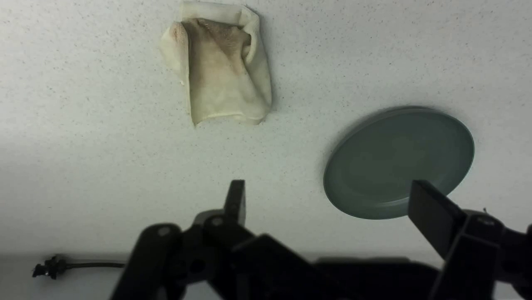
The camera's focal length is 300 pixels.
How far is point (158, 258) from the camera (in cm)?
9.4
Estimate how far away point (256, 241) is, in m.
0.096
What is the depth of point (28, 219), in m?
0.630
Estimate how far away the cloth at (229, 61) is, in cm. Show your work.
Real size: about 14.2 cm
Edge pixels: (165, 63), (267, 61)
Size in pixels = sqrt((267 - 165)^2 + (63 - 61)^2) = 102 px
Depth = focal length * real size / size in pixels = 300 * 14.2 / 102 = 41.8 cm
